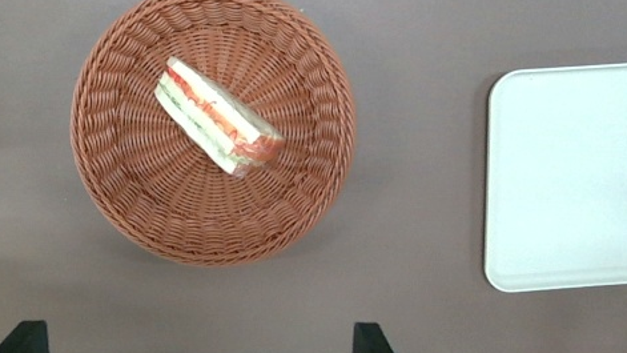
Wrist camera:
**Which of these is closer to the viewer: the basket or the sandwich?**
the sandwich

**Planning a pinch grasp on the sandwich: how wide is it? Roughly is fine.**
5 cm

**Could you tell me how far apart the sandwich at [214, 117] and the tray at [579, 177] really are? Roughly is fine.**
44 cm

